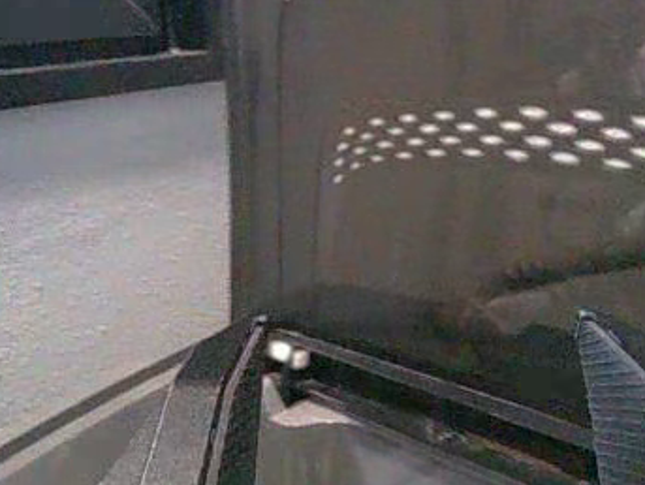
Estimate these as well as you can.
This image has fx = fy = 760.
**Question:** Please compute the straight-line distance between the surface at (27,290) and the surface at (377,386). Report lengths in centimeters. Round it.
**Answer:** About 29 cm.

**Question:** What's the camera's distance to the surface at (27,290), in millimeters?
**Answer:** I'd estimate 566 mm.

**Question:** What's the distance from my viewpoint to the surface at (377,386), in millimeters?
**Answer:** Roughly 423 mm from the viewpoint.

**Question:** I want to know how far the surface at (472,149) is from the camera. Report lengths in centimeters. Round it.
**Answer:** It's about 35 cm away.

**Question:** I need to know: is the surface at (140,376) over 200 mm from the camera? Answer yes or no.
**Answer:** yes

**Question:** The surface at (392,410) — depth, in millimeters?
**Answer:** 417 mm, roughly.

